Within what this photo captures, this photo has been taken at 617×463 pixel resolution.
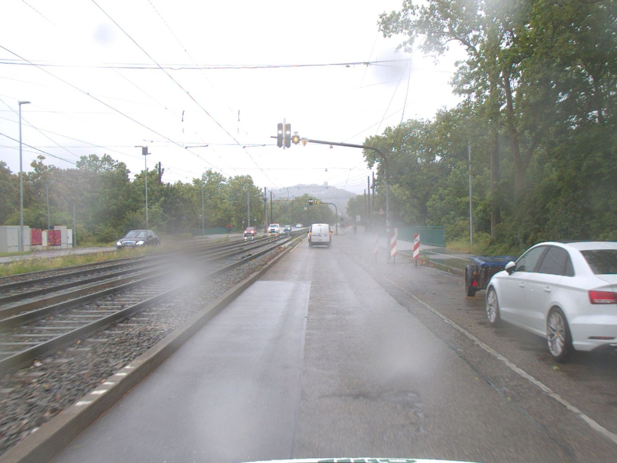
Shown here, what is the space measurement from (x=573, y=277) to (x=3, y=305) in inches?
427

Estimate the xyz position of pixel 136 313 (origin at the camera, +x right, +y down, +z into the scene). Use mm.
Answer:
(-2983, 1347, 10956)

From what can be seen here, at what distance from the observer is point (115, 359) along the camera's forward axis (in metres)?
6.96

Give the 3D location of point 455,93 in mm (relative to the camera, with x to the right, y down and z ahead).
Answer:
(6085, -5447, 25482)

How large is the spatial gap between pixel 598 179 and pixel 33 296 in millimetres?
16783

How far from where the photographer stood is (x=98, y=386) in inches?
226

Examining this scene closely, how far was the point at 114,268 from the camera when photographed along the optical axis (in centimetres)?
2409

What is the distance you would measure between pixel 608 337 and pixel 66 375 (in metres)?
5.63

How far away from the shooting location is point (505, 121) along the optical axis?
24.3 m

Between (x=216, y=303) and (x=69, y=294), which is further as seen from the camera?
(x=69, y=294)

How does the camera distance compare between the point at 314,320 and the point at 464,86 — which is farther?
the point at 464,86

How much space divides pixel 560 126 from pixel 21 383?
21979mm

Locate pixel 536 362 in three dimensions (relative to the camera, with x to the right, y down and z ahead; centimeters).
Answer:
(270, 148, 725)

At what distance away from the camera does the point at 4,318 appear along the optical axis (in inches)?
428

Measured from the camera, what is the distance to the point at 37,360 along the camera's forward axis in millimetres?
7206

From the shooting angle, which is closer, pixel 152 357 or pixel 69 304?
pixel 152 357

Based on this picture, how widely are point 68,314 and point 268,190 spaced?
67.9ft

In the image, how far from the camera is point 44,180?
67907mm

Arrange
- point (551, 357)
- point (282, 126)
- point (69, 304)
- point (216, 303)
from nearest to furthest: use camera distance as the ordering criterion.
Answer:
point (551, 357)
point (216, 303)
point (69, 304)
point (282, 126)

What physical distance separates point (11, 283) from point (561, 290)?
15333 mm

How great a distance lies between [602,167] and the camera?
58.8 feet

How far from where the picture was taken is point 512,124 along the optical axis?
90.6 feet

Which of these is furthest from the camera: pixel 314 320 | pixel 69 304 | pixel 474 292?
pixel 474 292
